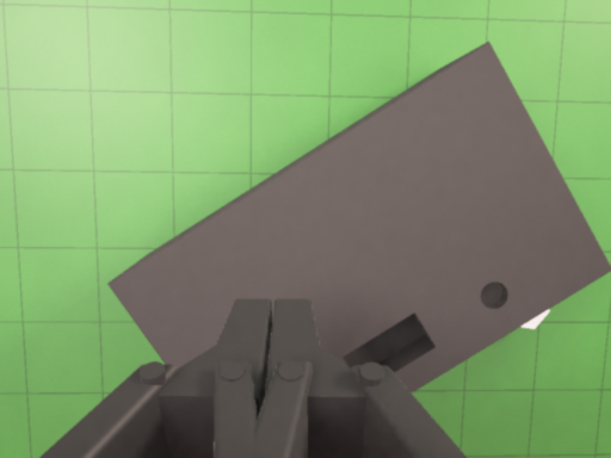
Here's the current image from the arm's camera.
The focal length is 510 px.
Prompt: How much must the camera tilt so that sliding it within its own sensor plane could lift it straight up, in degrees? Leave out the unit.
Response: 82

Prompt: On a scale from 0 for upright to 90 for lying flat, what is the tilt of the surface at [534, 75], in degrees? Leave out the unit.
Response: 90

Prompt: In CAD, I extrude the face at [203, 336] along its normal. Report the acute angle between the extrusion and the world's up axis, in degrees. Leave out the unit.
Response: 0

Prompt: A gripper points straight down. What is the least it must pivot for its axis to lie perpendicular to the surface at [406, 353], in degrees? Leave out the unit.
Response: 89

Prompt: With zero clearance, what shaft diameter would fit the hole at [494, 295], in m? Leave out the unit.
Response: 0.01

